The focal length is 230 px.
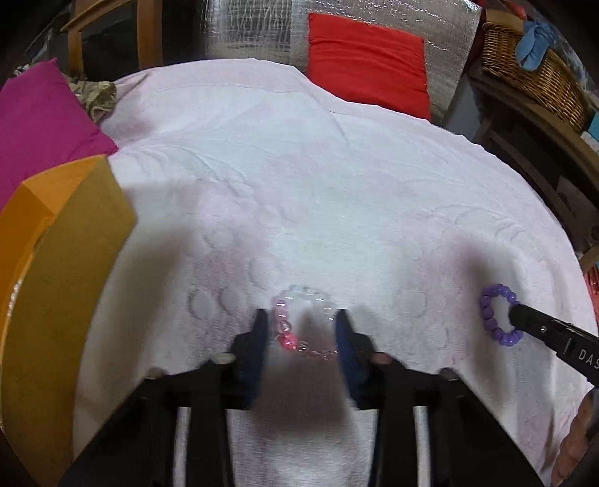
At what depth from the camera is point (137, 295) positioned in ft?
0.373

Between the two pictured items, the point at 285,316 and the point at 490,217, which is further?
the point at 490,217

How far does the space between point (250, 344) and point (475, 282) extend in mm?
170

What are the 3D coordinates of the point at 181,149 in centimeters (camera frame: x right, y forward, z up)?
(-13.3, 21.5, 12.3)

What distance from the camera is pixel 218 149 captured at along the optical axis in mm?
222

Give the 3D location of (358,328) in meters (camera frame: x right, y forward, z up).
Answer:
(0.033, 0.122, -0.040)

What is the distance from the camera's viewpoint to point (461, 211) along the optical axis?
192mm

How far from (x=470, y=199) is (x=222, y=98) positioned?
39.3 cm

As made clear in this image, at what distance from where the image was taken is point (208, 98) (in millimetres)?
297

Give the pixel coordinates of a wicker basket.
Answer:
(537, 74)

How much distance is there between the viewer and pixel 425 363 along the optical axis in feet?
0.362

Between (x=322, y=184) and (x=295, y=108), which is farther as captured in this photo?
(x=295, y=108)

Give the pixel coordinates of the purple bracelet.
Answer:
(500, 318)

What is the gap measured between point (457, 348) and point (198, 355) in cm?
15.4

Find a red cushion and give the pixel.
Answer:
(371, 64)

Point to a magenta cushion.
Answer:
[41, 124]

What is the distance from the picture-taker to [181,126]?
0.985 ft

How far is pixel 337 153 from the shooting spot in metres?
0.228

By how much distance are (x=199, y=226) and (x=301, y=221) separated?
72mm

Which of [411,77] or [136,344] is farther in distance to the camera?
[411,77]

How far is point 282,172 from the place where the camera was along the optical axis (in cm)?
19.7

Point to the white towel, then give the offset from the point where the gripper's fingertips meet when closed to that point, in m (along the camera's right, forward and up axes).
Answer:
(300,187), offset (0.001, 0.053, 0.092)
